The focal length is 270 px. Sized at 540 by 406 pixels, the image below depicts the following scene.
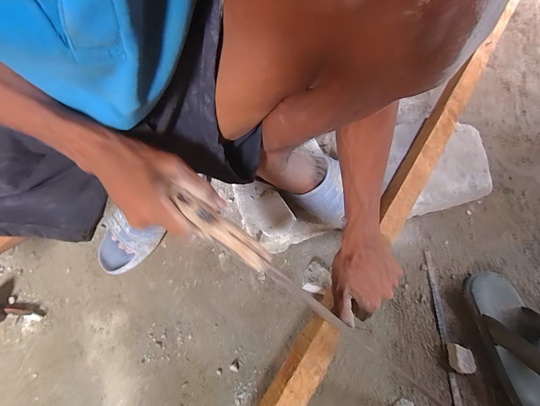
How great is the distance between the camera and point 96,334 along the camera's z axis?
1.630ft

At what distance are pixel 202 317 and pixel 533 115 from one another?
0.980 m

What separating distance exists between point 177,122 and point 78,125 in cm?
9.7

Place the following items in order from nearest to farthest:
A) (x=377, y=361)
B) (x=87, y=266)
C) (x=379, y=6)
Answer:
(x=379, y=6) → (x=377, y=361) → (x=87, y=266)

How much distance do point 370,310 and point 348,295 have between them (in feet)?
0.143

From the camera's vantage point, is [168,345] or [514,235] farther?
[514,235]

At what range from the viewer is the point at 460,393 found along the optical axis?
432 millimetres

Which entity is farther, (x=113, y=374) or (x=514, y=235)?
(x=514, y=235)

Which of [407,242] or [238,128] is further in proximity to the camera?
[407,242]

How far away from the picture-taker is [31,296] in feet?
1.748

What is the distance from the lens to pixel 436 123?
51.6 cm

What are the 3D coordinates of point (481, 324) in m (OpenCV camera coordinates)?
(0.365, 0.210, 0.464)

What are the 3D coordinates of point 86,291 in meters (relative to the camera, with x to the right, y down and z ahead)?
(-0.361, 0.173, 0.535)

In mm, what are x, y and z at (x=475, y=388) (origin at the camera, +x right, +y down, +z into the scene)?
(334, 302, 438)

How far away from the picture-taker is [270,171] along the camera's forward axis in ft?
1.481

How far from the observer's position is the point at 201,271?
1.798ft

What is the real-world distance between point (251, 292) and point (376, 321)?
9.19 inches

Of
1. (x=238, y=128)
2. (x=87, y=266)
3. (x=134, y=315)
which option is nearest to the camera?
(x=238, y=128)

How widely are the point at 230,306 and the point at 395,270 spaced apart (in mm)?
299

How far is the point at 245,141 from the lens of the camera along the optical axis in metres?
0.353

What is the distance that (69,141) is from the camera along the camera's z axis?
0.268 meters

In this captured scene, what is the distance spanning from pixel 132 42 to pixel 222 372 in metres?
0.483

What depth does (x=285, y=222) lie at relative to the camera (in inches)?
17.96
